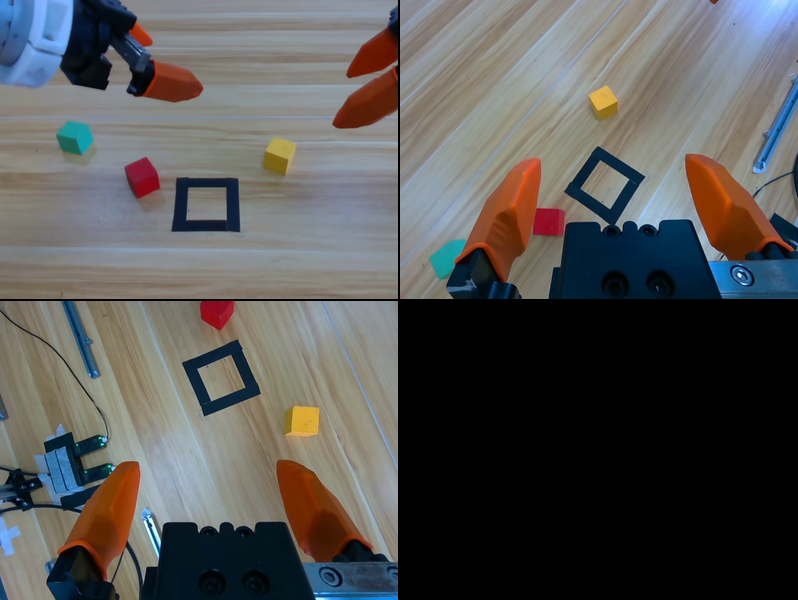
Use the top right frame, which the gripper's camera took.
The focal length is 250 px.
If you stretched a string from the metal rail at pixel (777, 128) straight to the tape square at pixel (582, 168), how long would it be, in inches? 13.8 in.
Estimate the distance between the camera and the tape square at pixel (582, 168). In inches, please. 17.3 in.
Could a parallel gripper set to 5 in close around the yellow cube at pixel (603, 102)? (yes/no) Yes.
